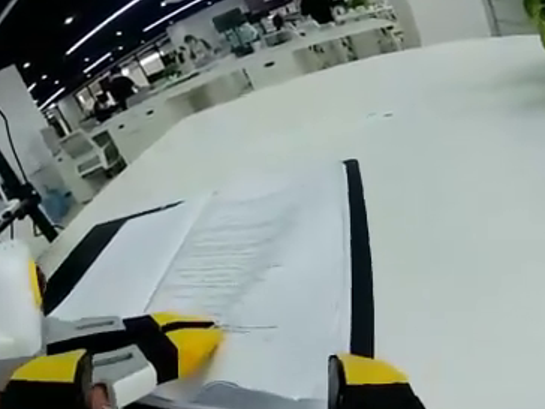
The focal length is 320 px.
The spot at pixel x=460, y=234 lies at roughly 230 mm from the camera.
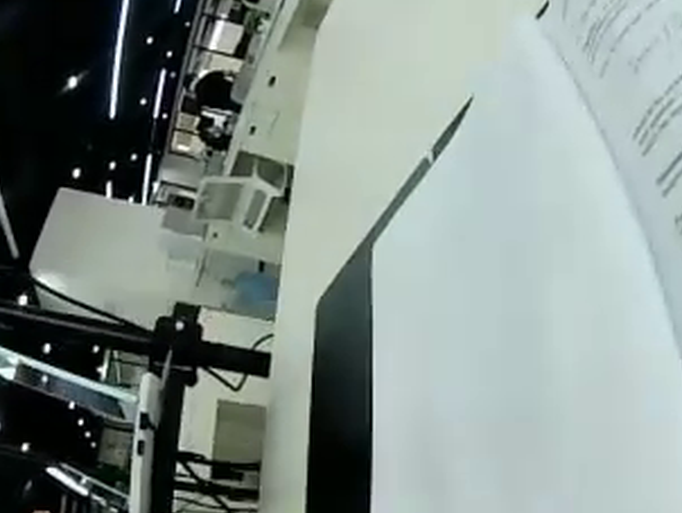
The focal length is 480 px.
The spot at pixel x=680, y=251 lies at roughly 96 mm from the camera.
